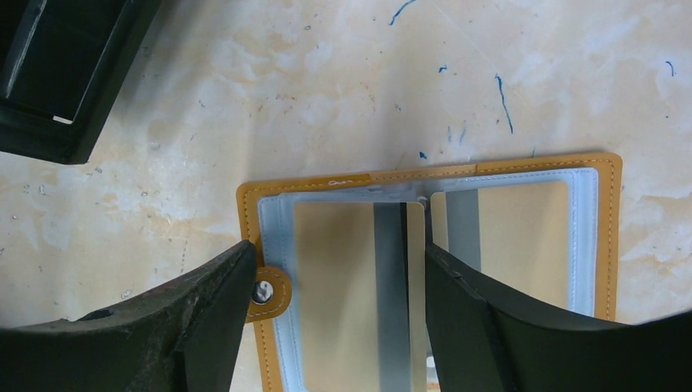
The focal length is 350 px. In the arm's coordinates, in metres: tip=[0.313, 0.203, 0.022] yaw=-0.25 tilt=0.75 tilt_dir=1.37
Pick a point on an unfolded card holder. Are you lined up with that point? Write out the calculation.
Unfolded card holder: at (506, 237)
Where the gripper would land if lowered vertically: (337, 247)
Offset right in the picture ≈ 0.073 m
Offset up in the picture ≈ 0.003 m
Picture right, in the arm's axes = (cos(yaw), sin(yaw)) = (cos(-0.25), sin(-0.25)) = (0.969, -0.247)
Picture up, in the arm's axes = (-sin(yaw), cos(yaw)) = (0.247, 0.969)
Move = offset right · picture right + offset up · picture up = 0.073 · (0.969, -0.247) + 0.003 · (0.247, 0.969) = (0.071, -0.015) m
Target = tip + move = (0.313, 0.203) + (0.071, -0.015) = (0.384, 0.188) m
Length of the move = √(0.071² + (-0.015)²) = 0.073 m
Lined up (within 0.02 m)? 0.073 ≥ 0.02, so no
